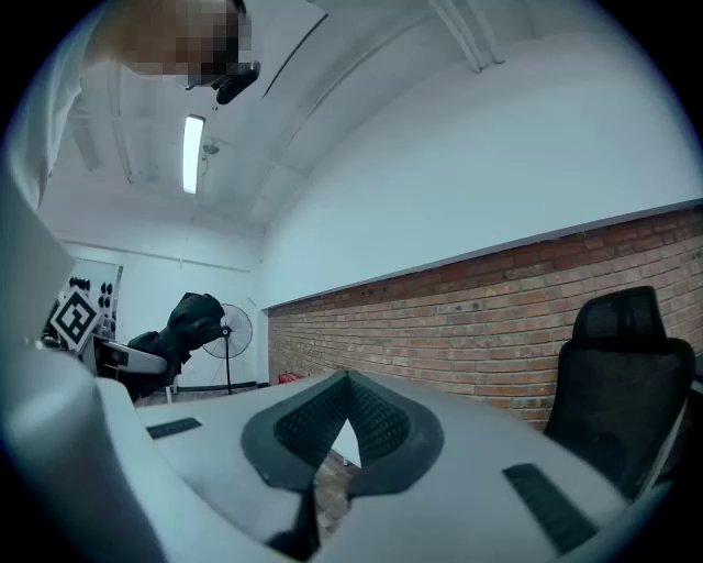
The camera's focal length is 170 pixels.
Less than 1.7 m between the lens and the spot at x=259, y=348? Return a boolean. False
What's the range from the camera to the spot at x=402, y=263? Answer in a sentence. In this image, the depth of the spot at x=402, y=263 is roughly 0.858 m.
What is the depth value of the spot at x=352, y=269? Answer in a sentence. The camera sees the spot at x=352, y=269 at a depth of 1.129 m.
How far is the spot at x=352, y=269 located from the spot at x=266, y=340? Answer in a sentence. The distance of the spot at x=352, y=269 from the spot at x=266, y=340 is about 2.275 m.
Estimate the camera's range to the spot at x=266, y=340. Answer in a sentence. In camera coordinates, the spot at x=266, y=340 has a depth of 2.547 m.
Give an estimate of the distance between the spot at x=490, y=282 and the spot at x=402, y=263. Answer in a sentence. The actual distance between the spot at x=490, y=282 and the spot at x=402, y=263 is close to 0.446 m.
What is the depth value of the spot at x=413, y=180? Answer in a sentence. The distance between the lens and the spot at x=413, y=180 is 0.861 m.
